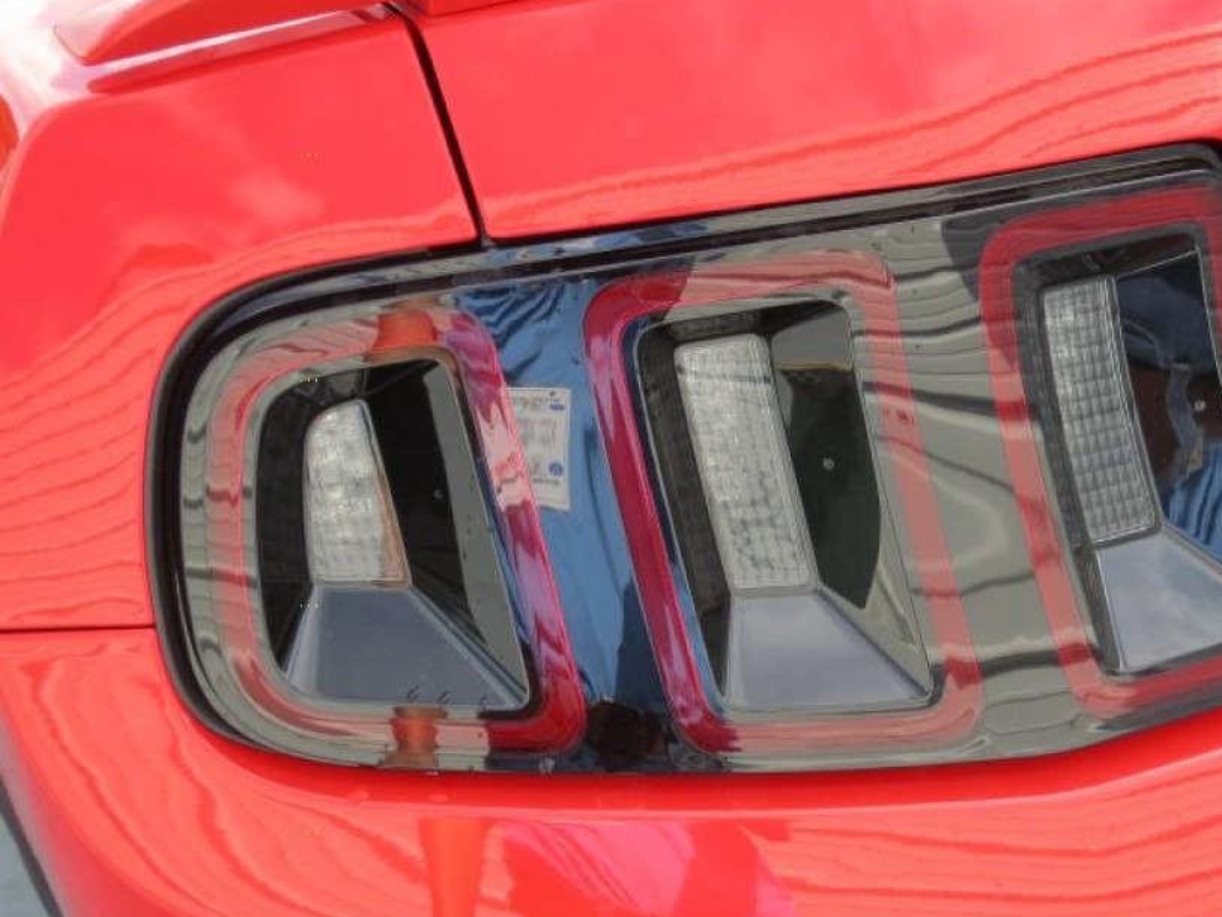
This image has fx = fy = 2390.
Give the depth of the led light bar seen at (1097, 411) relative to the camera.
approximately 87.7cm
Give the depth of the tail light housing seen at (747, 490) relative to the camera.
approximately 86.2cm
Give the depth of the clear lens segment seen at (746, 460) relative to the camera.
approximately 85.9cm
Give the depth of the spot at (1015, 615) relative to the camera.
approximately 86.6cm
